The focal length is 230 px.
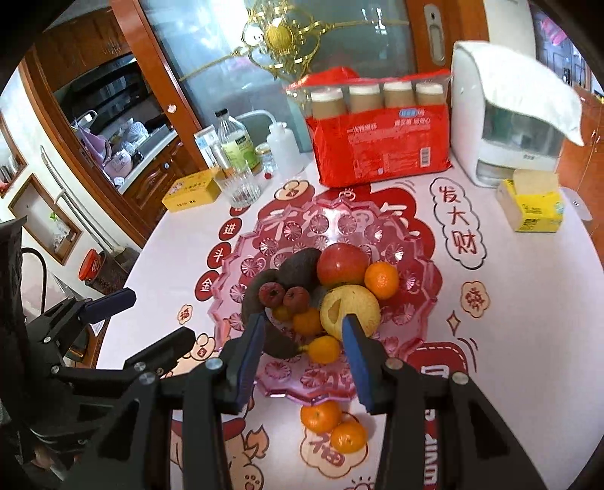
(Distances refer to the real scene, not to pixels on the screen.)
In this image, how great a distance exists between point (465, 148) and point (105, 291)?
5.611ft

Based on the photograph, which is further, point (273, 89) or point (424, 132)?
point (273, 89)

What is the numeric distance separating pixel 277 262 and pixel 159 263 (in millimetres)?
331

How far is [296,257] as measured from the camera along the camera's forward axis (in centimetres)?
30.9

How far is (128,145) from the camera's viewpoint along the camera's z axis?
1033 millimetres

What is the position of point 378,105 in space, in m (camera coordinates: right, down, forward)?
(0.131, -0.265, 0.316)

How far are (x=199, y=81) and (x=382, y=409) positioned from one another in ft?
2.370

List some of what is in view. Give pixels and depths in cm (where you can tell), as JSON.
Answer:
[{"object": "red apple", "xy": [342, 264], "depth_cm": 27.3}, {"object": "yellow tissue box", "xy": [532, 207]}, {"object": "avocado", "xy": [298, 268], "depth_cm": 29.9}, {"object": "yellow pear", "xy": [351, 309]}]

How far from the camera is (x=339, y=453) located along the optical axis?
0.195 metres

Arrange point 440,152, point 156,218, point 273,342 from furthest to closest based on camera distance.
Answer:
point 156,218
point 440,152
point 273,342

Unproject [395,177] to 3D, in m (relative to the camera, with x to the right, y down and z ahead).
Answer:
(0.192, -0.169, 0.428)

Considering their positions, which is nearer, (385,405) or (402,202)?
(385,405)

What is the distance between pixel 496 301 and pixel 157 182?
1720 millimetres

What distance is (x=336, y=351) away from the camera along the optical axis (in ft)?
0.766

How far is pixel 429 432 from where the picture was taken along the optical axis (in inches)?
7.11

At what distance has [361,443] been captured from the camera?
178 millimetres

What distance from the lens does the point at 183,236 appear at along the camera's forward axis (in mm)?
506

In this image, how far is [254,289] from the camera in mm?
293
